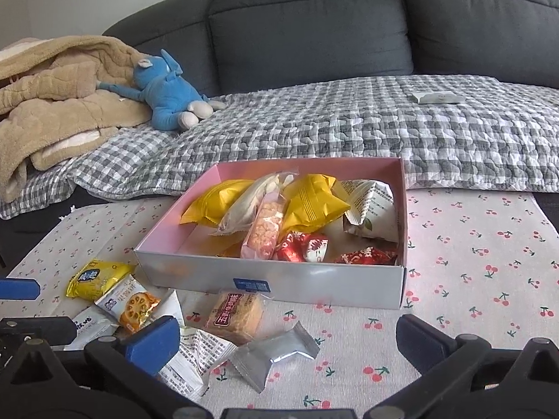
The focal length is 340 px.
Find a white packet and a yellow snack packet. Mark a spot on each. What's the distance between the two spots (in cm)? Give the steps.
White packet: pixel (371, 217), depth ≈ 31.3 cm
Yellow snack packet: pixel (96, 278), depth ≈ 33.3 cm
Offset across the image ≈ 30.2 cm
Depth offset = 33.3 - 31.3 = 2.0 cm
Distance = √(offset across the image² + depth offset²) = √(30.2² + 2.0²) = 30.3 cm
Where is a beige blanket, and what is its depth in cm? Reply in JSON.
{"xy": [29, 101], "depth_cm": 68.6}
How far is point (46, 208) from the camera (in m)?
0.654
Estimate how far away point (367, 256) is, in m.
0.270
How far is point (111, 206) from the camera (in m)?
0.541
